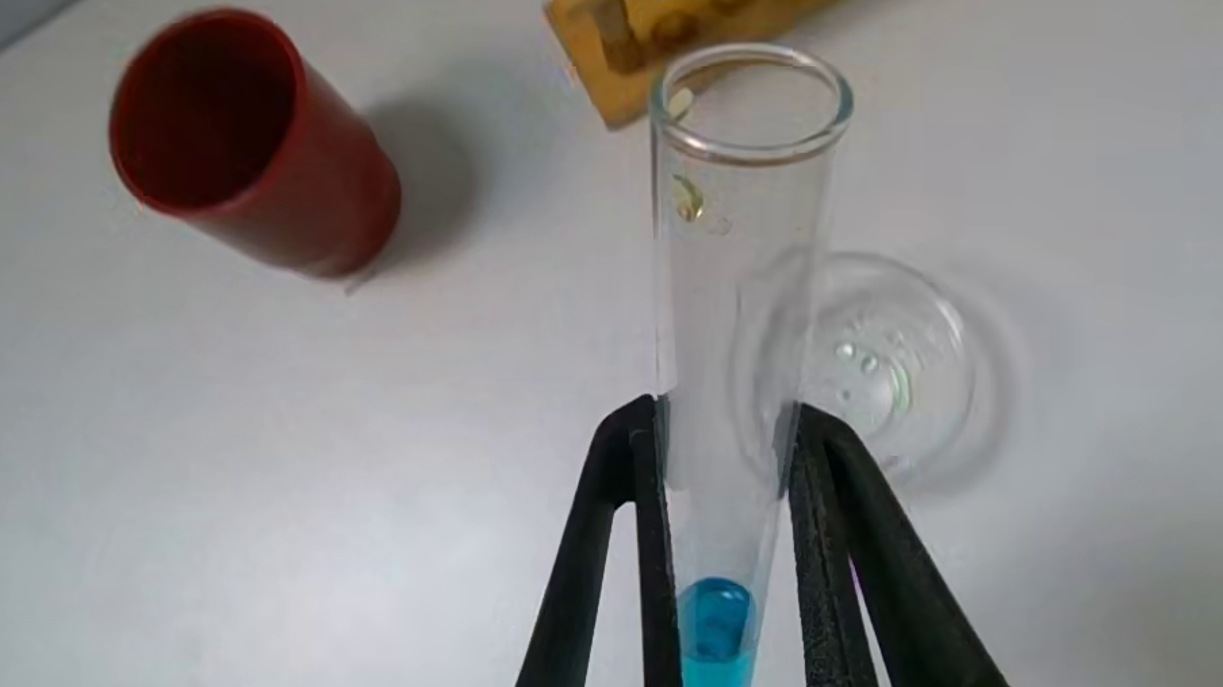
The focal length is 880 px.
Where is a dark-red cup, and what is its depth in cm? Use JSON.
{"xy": [245, 150], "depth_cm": 38.4}
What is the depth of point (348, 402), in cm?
39.5
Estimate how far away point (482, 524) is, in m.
0.37
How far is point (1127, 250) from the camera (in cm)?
33.9
